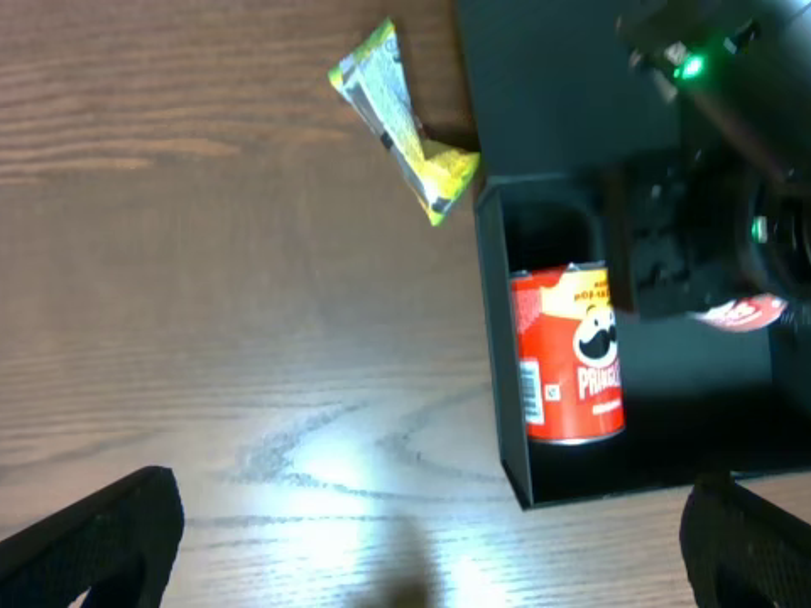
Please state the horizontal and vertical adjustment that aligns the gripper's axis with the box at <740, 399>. 22.0 cm to the right, then 15.6 cm down.
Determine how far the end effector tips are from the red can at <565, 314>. 22.2 cm.
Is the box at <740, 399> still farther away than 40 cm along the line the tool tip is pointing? Nope.
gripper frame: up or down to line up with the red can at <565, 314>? Down.
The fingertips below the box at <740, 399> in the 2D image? Yep.
